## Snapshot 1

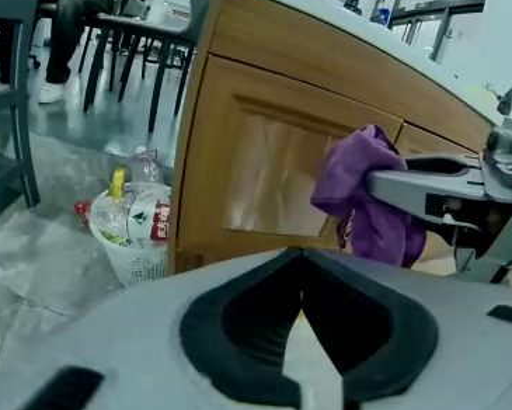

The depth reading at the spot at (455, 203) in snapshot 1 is 5in.
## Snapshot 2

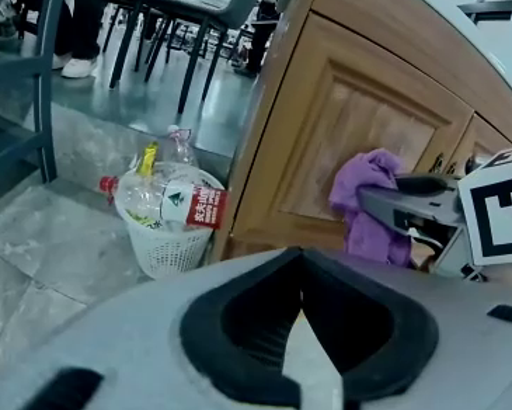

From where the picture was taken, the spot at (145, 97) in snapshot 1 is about 47in away.
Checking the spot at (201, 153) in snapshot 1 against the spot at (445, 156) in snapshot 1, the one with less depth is the spot at (445, 156) in snapshot 1.
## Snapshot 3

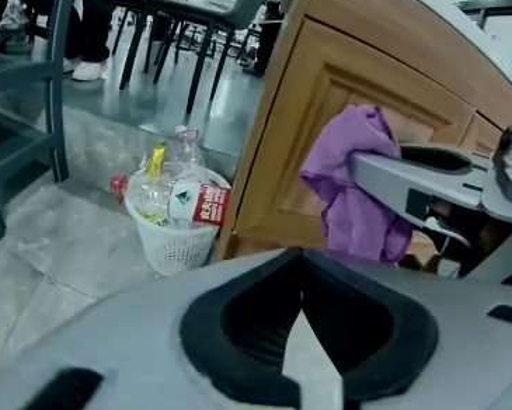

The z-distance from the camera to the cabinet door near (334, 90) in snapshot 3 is 8in.
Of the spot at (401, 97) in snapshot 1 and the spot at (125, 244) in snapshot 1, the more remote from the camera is the spot at (125, 244) in snapshot 1.
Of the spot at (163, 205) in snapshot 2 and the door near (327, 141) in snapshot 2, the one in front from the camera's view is the door near (327, 141) in snapshot 2.
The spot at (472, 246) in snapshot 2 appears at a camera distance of 4in.
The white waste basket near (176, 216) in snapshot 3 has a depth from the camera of 18in.
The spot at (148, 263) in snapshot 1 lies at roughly 22in from the camera.
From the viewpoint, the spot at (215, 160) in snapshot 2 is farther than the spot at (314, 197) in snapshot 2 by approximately 15in.
